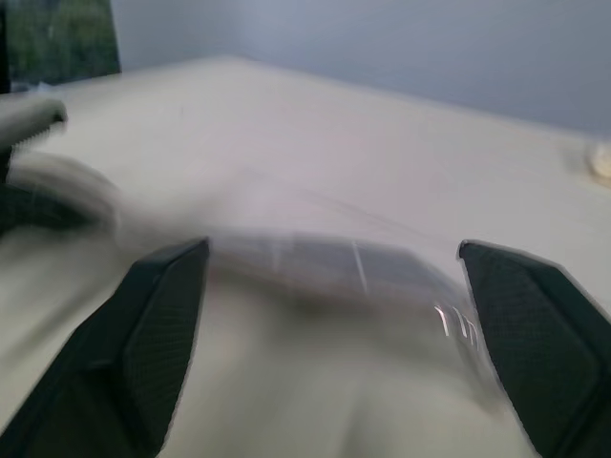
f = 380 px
Question: Which has more distance from the camera: the spot at pixel [189, 30] or the spot at pixel [158, 407]? Tell me briefly.
Answer: Farther: the spot at pixel [189, 30]

Question: distance camera the spot at pixel [38, 210]
Tell me briefly.
Answer: I'd say 19.2 centimeters.

Question: I want to know how far the spot at pixel [76, 302] is from the camera. Tell me briefly.
Answer: Depth: 23.4 centimeters.

Question: camera to the spot at pixel [525, 263] distance pls
Tell me briefly.
Answer: Around 7.5 centimeters.

Question: How long would a straight line from the spot at pixel [158, 407] to the spot at pixel [38, 210] be? Tell me briefly.
Answer: Approximately 17.1 centimeters.

Question: Between the spot at pixel [216, 21] and the spot at pixel [172, 294], which is at greater depth? Tell me briefly.
Answer: I think the spot at pixel [216, 21].

Question: Could you tell me how far apart the spot at pixel [189, 30] and the spot at pixel [525, 263] really are? Tell me briefly.
Answer: Straight line: 98.4 centimeters.

